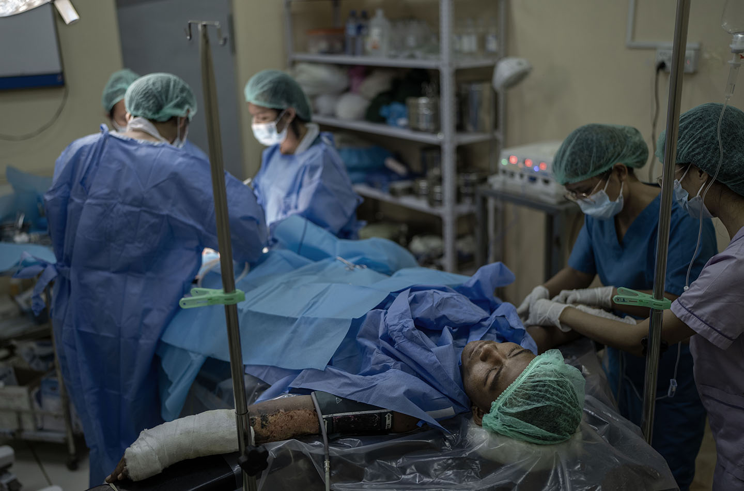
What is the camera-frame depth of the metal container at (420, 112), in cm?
321.5
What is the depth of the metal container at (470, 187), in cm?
327.1
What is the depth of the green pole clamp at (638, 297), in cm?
116.6
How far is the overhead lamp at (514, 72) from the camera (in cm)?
278.9
